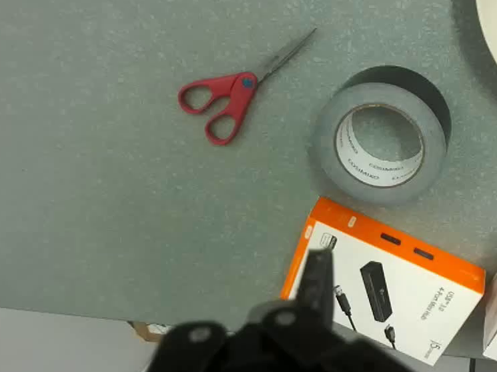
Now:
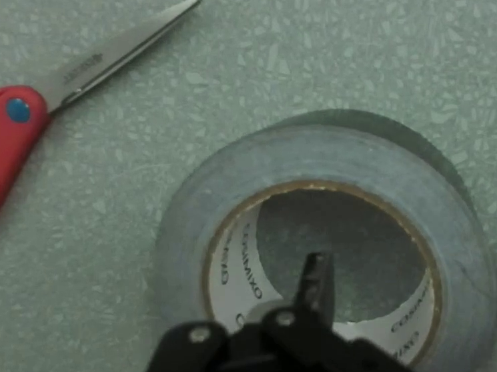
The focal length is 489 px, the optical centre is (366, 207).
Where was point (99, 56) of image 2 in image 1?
[277, 56]
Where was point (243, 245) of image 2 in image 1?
[347, 130]
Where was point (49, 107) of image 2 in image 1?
[258, 79]
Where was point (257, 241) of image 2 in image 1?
[352, 128]
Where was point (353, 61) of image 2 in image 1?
[384, 44]
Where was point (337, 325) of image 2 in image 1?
[392, 163]
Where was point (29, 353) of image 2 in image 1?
[258, 189]
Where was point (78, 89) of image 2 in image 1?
[270, 71]
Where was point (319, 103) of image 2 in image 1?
[372, 64]
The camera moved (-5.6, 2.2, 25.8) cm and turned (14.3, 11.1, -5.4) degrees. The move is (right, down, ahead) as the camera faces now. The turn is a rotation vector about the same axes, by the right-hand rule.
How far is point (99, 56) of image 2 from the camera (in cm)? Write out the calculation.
Same point in image 1: (277, 56)
Lens distortion: small
Corrected for the turn = (277, 56) rotated by (-14.3, -11.1, 5.4) degrees = (190, 166)
Parallax in y = 166 - 56 = 110 px
Pixels from centre = 166 - 207 = -41 px
Depth = (focal length · move down - pixels from centre · move ahead) / parallax = (489 · 2.2 - (-41) · 25.8) / 110 = (1075.8 - (-1057.8)) / 110 = 2133.6 / 110 = 19.4 cm
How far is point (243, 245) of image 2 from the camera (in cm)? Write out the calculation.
Same point in image 1: (347, 130)
Lens distortion: small
Corrected for the turn = (347, 130) rotated by (-14.3, -11.1, 5.4) degrees = (252, 247)
Parallax in x = 252 - 243 = 9 px, too small to triangulate
Estimated depth ≈ 19.9 cm
